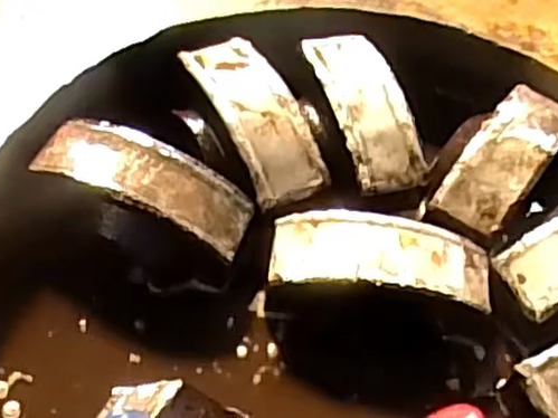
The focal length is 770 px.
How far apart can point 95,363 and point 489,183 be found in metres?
0.333

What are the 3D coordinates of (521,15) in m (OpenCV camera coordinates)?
(0.442, -0.354, 1.416)

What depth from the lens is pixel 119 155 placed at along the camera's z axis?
0.568 metres

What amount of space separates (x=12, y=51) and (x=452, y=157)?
2.762 ft

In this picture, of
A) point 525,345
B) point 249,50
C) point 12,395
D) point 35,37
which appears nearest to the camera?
point 12,395

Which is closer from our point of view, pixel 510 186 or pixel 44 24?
pixel 510 186

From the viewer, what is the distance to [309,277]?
0.555 meters

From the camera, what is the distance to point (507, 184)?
615 mm

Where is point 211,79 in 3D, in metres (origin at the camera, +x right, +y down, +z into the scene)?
(-0.055, -0.107, 0.634)

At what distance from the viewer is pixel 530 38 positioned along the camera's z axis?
1391 mm

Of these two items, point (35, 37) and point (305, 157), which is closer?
point (305, 157)

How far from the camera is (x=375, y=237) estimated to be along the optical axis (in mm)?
568

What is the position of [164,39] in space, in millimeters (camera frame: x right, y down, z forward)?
(-97, -144, 653)

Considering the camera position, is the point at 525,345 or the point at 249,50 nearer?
the point at 525,345

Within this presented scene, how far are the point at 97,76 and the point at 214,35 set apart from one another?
0.364 feet

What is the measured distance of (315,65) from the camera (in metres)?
0.660

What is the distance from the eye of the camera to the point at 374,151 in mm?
624

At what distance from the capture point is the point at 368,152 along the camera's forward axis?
2.038 feet

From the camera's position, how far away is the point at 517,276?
58.2 centimetres

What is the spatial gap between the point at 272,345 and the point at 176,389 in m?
0.096

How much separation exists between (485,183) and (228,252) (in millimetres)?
213

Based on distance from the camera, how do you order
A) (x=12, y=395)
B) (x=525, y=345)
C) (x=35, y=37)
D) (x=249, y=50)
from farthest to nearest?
(x=35, y=37), (x=249, y=50), (x=525, y=345), (x=12, y=395)

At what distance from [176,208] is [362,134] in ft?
0.550
